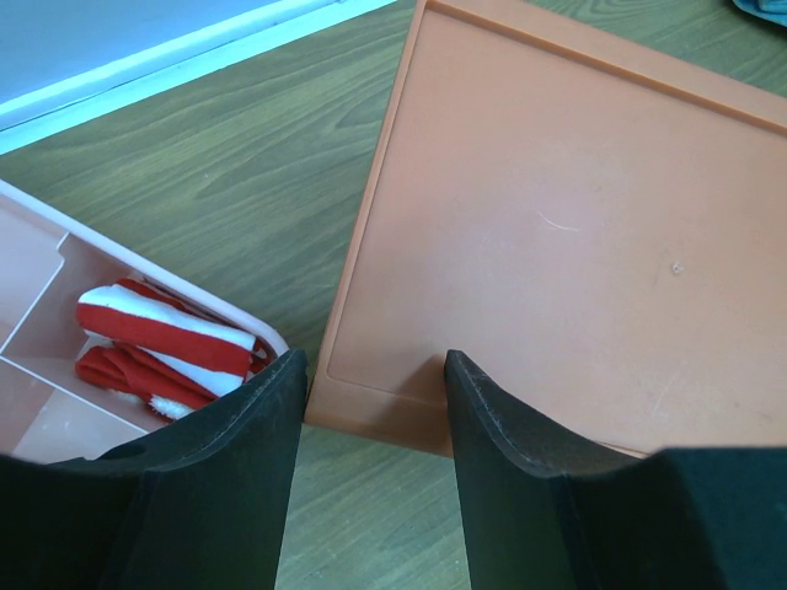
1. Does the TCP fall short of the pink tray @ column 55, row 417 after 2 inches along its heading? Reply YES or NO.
NO
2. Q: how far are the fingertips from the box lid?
3.3 inches
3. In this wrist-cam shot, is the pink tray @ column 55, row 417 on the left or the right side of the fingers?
left
